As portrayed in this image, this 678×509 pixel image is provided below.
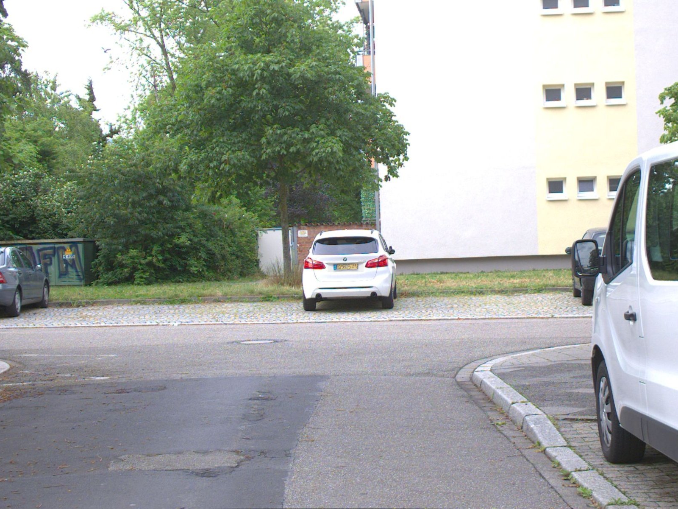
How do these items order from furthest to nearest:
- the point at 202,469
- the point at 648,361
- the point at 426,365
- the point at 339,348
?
the point at 339,348
the point at 426,365
the point at 202,469
the point at 648,361

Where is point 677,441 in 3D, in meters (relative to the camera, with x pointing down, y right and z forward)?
(0.92, 1.68, 7.24)

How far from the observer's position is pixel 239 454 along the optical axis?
1012 centimetres

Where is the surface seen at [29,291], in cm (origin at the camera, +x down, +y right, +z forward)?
(75, -637, 2984)

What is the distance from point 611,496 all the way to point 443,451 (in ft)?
6.98

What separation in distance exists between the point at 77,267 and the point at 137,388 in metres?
27.8

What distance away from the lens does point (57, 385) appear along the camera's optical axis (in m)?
15.8

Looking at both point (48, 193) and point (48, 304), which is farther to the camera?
point (48, 193)

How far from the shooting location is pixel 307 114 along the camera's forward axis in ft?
107

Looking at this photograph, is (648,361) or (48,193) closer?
(648,361)

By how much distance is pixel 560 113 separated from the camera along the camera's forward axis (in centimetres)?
4344

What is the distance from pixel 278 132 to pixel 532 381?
18816mm

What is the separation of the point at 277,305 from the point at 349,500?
23.3 m

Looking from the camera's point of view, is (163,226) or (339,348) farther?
(163,226)

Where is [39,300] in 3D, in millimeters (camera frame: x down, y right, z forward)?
(960, -6336, 30688)

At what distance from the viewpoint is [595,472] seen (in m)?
9.42

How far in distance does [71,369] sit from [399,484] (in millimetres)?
9624

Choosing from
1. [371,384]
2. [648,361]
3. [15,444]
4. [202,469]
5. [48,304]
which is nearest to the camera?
[648,361]

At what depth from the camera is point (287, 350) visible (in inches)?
752

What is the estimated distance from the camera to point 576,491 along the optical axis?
8.79 metres

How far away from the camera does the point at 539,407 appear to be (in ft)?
39.4

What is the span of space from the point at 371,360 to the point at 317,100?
1630cm

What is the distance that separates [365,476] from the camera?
923cm
